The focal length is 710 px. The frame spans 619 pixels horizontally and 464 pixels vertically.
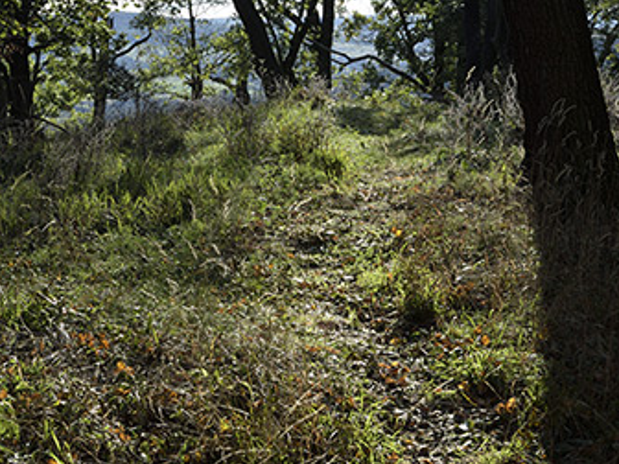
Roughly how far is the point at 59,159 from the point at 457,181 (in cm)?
368

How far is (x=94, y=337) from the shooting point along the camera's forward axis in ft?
13.0

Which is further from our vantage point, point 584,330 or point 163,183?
point 163,183

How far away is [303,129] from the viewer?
7784 mm

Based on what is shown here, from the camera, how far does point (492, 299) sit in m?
4.35

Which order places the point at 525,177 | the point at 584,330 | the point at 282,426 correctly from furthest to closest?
the point at 525,177, the point at 584,330, the point at 282,426

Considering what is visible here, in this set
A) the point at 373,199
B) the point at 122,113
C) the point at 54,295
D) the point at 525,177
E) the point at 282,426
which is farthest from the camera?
the point at 122,113

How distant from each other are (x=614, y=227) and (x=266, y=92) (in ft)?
25.1

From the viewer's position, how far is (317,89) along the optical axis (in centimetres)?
1010

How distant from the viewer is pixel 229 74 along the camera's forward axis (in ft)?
93.4

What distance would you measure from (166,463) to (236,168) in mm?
4340

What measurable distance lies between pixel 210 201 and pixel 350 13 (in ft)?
74.9

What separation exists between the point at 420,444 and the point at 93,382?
64.5 inches

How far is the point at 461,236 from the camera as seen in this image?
5180 millimetres

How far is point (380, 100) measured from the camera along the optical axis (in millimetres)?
14500

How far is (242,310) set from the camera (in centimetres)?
430

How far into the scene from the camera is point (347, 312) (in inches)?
182

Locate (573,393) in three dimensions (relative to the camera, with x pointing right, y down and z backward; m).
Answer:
(1.30, 0.79, -3.41)

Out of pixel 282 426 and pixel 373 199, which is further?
pixel 373 199

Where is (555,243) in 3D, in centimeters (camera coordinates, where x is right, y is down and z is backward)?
(163, 8, -458)

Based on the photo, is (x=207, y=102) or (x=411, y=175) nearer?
(x=411, y=175)

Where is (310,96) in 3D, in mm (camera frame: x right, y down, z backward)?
(26, -1913, -9998)

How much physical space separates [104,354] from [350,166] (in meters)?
4.20
